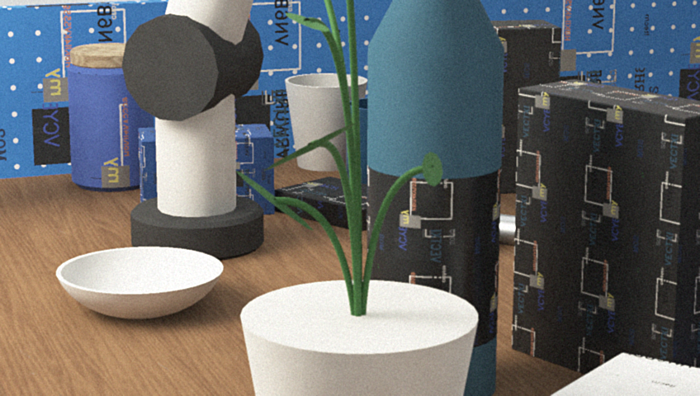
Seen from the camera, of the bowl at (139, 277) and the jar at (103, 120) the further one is the jar.
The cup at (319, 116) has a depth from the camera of 1.7m.
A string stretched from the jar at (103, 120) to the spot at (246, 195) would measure 0.2m.
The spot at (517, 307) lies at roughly 1.2m from the camera.
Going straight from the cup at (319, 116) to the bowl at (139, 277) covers 0.5m.
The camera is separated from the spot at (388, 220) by 1.0m.
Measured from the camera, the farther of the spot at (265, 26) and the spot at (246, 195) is the spot at (265, 26).
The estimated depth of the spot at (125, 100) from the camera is 1.6m.
